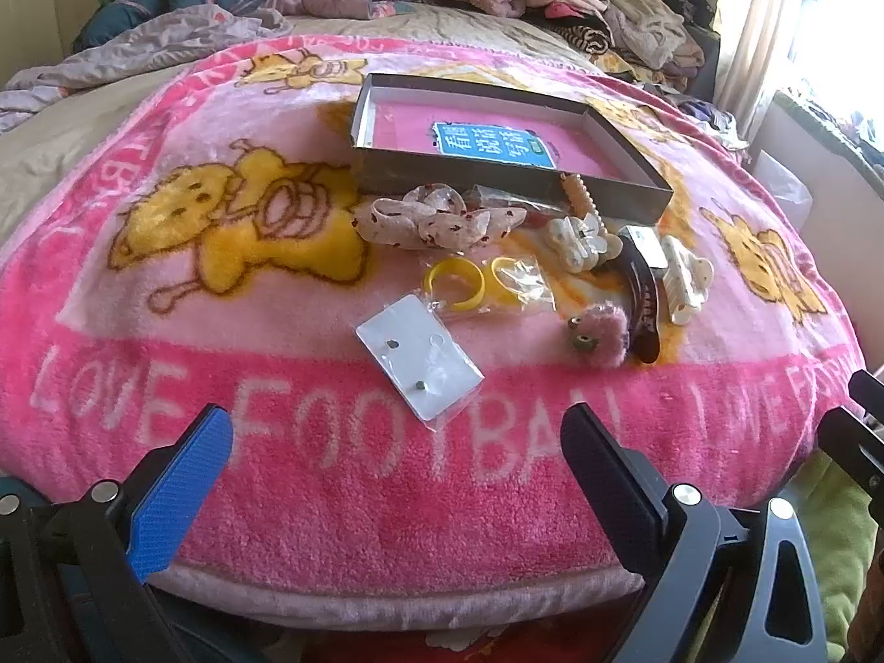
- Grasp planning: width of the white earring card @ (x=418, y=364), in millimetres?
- About 42 mm, judging by the image.
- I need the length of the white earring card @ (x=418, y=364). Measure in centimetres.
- 6.5 cm or so.
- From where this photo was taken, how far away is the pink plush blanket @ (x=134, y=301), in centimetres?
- That's 22.5 cm.
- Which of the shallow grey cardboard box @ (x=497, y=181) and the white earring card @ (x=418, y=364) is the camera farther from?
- The shallow grey cardboard box, I'd say.
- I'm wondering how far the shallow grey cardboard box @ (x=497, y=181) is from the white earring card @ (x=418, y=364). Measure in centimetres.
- Around 17.4 cm.
